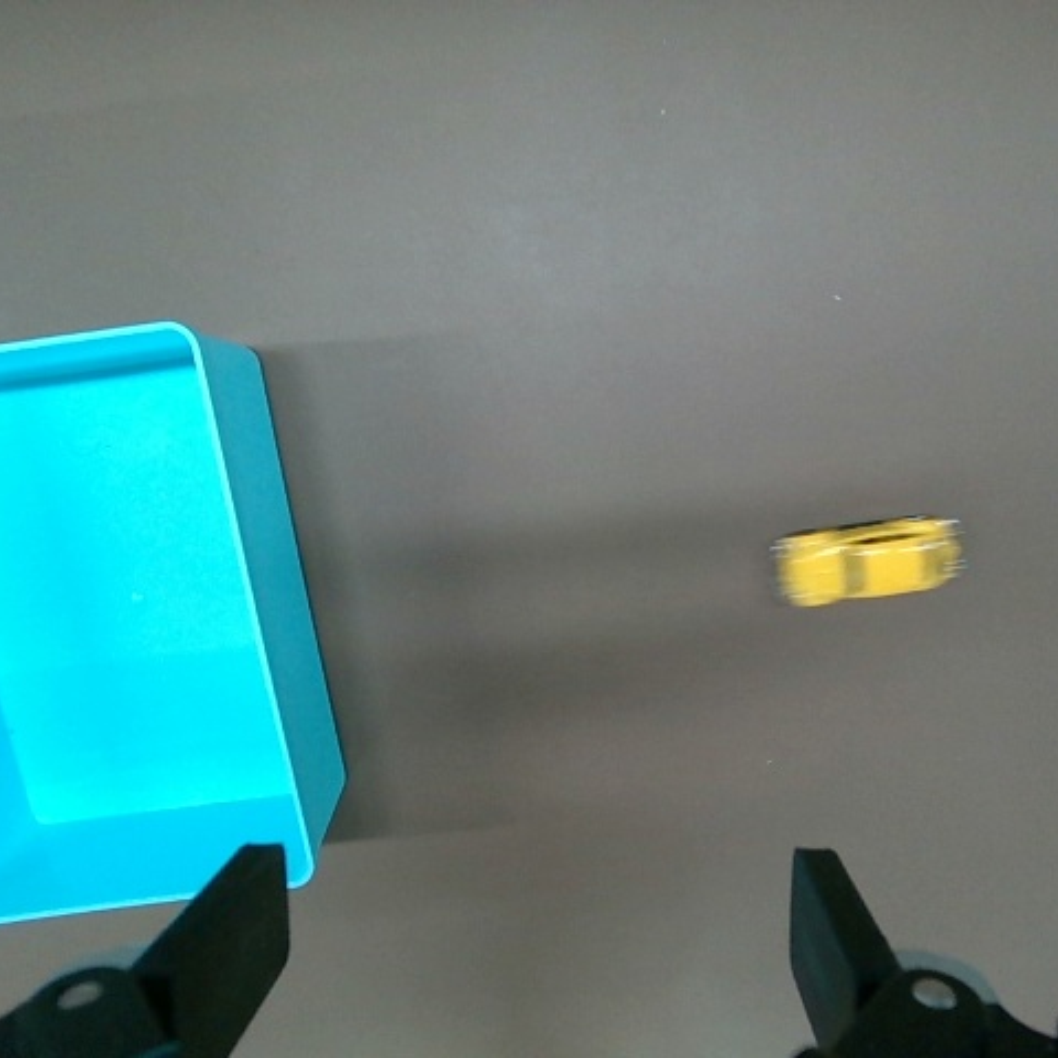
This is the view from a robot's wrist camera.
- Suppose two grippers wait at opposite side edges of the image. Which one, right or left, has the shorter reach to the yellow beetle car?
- right
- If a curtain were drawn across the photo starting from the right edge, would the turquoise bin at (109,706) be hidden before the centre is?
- no
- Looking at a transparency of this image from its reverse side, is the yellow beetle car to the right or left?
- left
